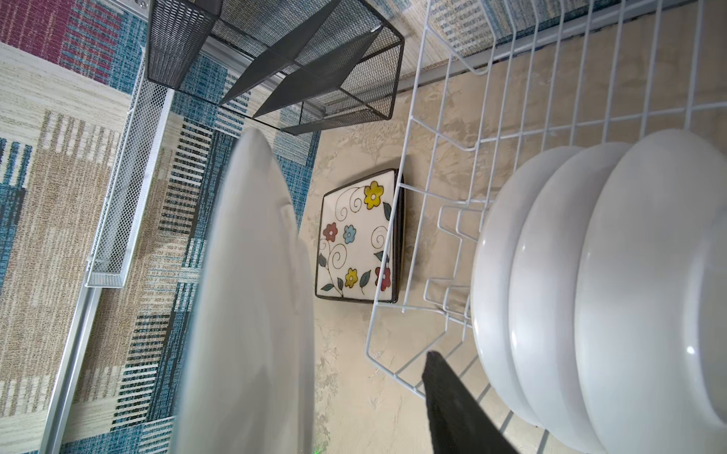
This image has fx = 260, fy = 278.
Is the gap between the fingertips and the dish rack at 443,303 smaller than 200 mm?
(A) Yes
(B) No
B
Does reaching the round white plate at 498,237 mean moving the hand left or right?
(A) right
(B) left
A
Where does the round white plate at 498,237 lie vertically with respect to the gripper's line of approach, according to the wrist camera?
8 mm up
Which direction and how far sideways to align the fingertips with the square flowered plate at 357,213?
8 mm to the left
How deep is the round white plate at 498,237 relative to the fingertips, in the gripper's pointing direction?
(A) 164 mm
(B) 81 mm
B
